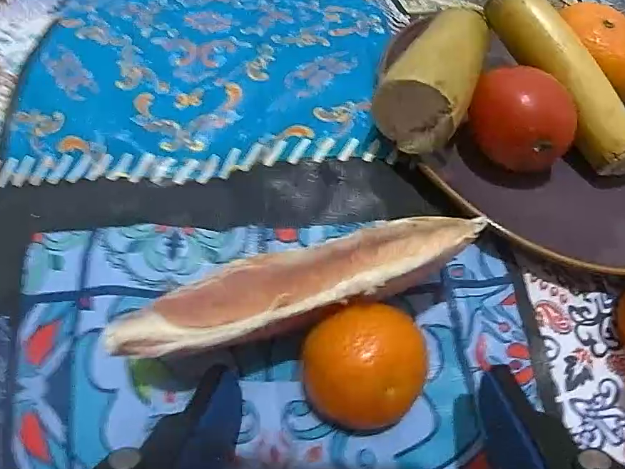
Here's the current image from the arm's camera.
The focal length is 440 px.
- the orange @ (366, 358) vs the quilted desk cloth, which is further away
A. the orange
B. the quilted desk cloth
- B
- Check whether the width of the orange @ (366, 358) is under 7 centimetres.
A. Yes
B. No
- A
